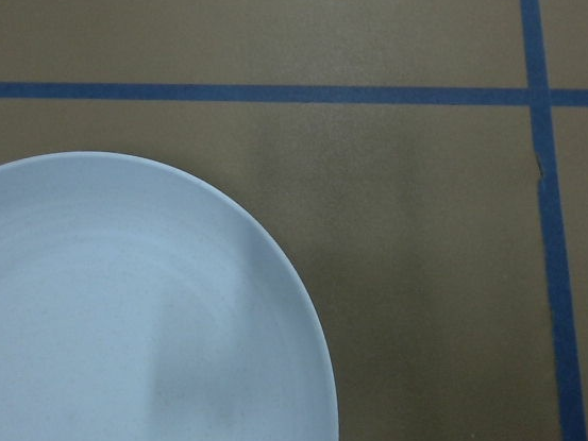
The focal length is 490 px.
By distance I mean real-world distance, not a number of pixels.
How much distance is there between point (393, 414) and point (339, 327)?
42mm

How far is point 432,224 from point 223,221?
9.7 cm

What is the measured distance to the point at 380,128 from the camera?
0.819 feet

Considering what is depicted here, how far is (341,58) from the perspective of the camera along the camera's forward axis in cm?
26.3

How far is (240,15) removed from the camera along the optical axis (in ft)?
0.899

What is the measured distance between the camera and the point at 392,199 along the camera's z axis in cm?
23.7

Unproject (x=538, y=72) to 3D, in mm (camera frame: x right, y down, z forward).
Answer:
(125, -76, 255)

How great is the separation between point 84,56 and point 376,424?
0.240 meters

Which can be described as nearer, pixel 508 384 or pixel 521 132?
pixel 508 384

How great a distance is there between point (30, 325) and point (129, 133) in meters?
0.105

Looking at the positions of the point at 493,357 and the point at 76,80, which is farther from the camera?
the point at 76,80

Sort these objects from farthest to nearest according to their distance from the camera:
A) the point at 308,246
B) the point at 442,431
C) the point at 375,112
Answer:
the point at 375,112 → the point at 308,246 → the point at 442,431

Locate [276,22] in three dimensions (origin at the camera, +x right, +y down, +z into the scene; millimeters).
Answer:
(-9, -109, 272)

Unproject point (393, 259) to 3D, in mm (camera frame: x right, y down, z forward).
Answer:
(46, 18, 228)

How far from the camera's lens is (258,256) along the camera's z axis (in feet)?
0.689

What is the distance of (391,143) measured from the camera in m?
0.246

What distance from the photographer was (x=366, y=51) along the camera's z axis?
0.264 metres

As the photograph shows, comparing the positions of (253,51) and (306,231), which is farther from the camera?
(253,51)

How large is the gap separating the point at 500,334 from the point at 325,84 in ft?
0.484

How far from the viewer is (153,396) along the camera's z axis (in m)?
0.208

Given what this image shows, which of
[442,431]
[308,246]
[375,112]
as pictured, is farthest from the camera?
[375,112]

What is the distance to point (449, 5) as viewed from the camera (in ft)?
0.887

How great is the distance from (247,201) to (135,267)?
61 millimetres
